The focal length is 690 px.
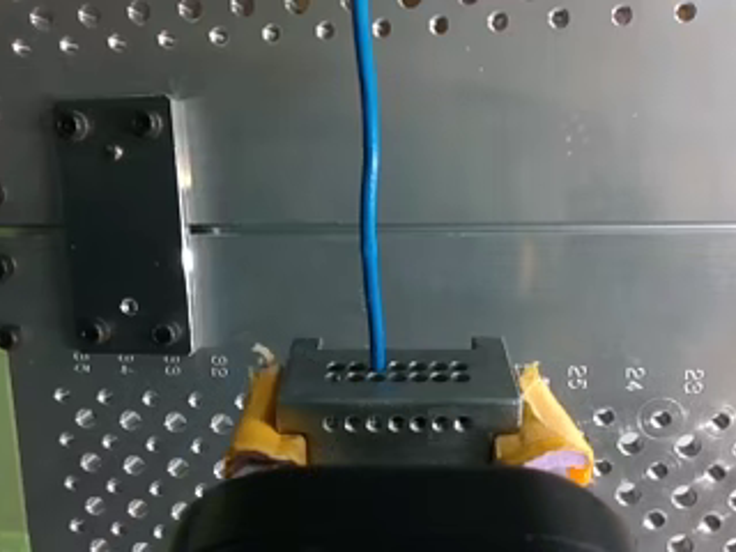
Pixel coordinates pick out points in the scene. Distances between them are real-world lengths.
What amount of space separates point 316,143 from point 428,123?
4.2 cm

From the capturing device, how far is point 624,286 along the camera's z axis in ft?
0.801

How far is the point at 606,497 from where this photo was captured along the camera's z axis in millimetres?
258

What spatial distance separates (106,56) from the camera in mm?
265

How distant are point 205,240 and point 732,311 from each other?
194 millimetres

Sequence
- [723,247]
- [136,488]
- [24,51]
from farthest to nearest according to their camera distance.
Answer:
[136,488] → [24,51] → [723,247]

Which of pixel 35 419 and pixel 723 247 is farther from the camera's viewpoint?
pixel 35 419

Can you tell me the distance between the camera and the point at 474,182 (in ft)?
0.813

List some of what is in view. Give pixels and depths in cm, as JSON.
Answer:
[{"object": "perforated metal bench", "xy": [642, 286], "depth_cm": 24.3}]

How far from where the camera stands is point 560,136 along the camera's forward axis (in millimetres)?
240

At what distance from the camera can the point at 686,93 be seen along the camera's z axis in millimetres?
230

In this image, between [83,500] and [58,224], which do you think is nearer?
[58,224]

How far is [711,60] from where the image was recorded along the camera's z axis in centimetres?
22.7

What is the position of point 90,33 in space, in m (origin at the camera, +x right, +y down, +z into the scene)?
(-0.103, -0.090, 0.264)

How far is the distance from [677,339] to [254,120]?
172 millimetres

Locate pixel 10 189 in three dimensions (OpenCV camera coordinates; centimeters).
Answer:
(-14.3, -3.4, 28.2)

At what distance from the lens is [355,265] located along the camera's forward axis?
0.857ft

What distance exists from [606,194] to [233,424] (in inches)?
6.66
